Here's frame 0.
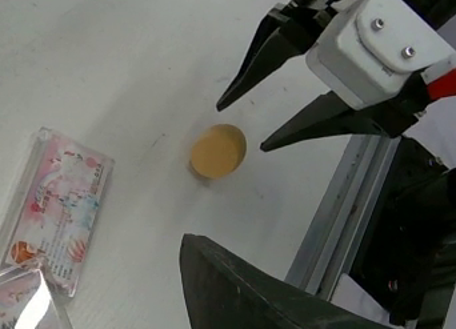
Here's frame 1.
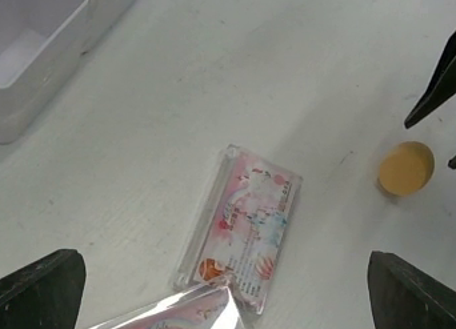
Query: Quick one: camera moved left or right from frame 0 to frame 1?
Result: left
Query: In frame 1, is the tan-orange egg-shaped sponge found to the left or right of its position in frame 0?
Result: right
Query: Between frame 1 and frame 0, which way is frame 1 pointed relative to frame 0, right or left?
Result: left
